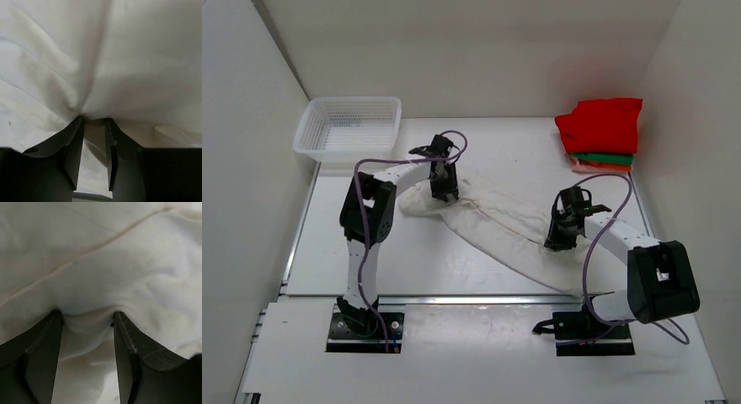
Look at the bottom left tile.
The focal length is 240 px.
The gripper's remaining advance to be level with the cream cloth at (88,232) is 2 cm.
